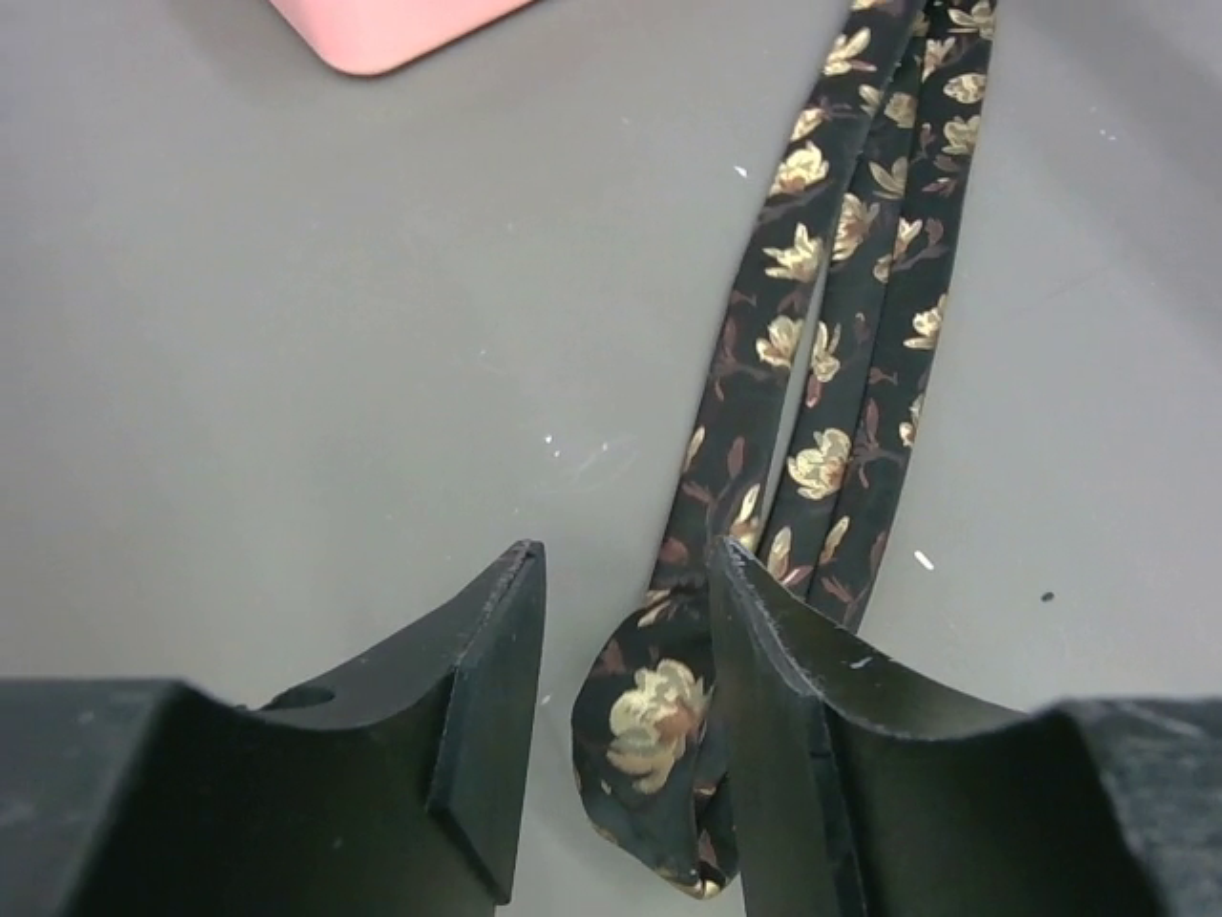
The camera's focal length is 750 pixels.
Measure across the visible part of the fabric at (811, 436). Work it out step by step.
Real span ~ 7.9 cm
Edges: (703, 396), (903, 471)
Span in the image = sqrt((903 - 703)**2 + (471 - 396)**2) = 214 px
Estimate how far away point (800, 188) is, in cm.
32.1
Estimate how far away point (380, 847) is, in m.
0.060
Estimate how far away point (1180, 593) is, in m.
0.268
